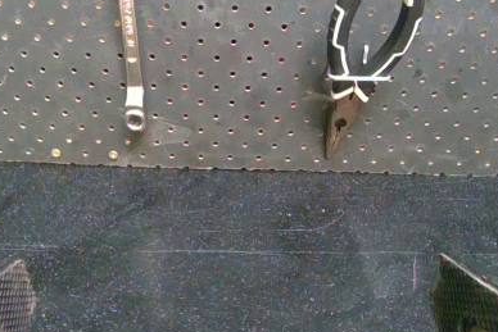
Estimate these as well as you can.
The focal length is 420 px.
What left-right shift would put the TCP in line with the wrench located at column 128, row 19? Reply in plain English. Centering the tool tip on the wrench located at column 128, row 19 calls for a sideways translation of 8 centimetres to the left.
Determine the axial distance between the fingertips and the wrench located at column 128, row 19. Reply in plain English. The wrench located at column 128, row 19 lies ahead of the gripper tips, along the gripper axis, by 24 centimetres.
